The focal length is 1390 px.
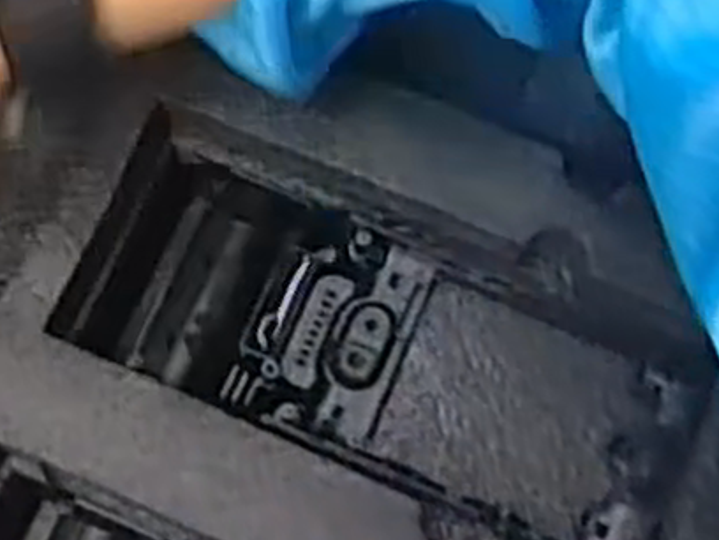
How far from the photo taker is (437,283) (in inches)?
17.36

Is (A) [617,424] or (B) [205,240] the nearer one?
(A) [617,424]

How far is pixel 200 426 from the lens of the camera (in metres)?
0.40

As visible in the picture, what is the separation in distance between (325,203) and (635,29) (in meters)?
0.13

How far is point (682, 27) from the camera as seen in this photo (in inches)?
13.22

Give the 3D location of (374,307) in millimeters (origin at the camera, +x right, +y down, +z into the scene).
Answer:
(5, 12, 436)

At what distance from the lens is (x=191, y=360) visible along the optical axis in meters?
0.47

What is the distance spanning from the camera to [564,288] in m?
0.44

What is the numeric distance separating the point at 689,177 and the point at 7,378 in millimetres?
199

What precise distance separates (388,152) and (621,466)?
119mm

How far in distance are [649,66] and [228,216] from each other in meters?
0.18

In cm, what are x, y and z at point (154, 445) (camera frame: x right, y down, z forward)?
(-5.9, 5.1, 39.8)

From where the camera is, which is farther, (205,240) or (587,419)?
(205,240)

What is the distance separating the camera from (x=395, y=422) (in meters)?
0.43

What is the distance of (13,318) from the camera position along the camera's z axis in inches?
15.97

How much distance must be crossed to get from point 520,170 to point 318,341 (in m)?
0.08

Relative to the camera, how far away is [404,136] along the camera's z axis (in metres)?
0.43

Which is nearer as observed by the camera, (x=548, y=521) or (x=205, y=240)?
(x=548, y=521)

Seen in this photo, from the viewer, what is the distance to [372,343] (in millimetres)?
431

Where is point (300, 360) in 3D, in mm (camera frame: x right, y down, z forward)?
(-19, 28, 435)

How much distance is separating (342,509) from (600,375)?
0.314 ft
